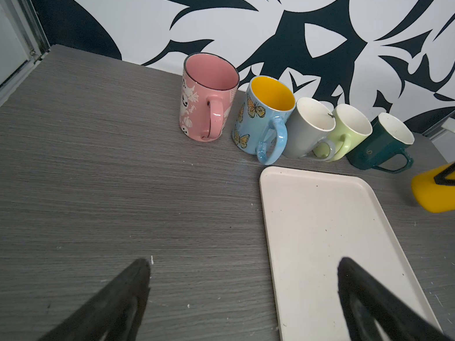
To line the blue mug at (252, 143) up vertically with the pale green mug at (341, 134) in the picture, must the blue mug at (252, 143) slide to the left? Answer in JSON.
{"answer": "no"}
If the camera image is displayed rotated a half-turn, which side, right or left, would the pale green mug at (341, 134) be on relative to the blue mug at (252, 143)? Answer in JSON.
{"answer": "left"}
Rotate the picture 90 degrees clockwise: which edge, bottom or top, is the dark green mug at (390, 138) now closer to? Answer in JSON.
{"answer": "bottom"}
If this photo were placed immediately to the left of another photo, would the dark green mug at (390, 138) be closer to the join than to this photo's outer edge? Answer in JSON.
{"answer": "yes"}
